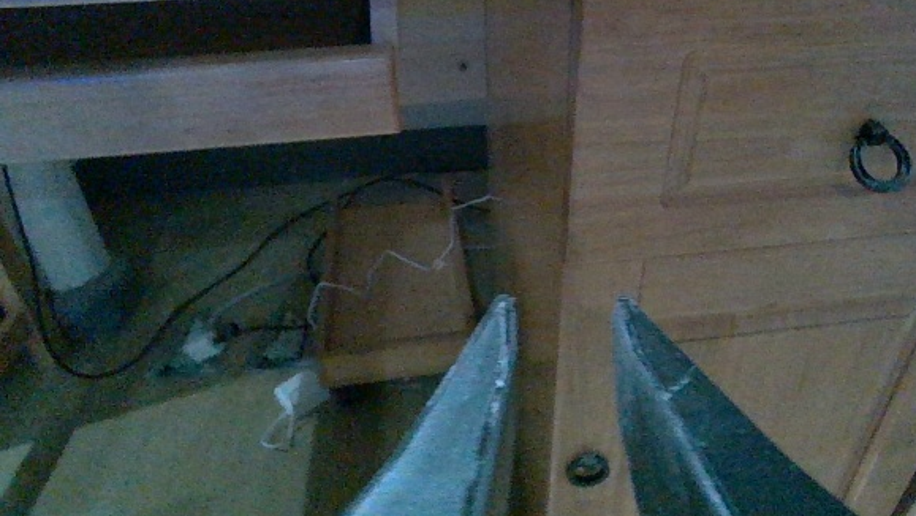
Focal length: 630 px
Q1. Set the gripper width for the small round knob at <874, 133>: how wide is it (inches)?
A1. 1.7 inches.

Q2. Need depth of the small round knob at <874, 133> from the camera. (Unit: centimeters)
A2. 40.0 centimeters.

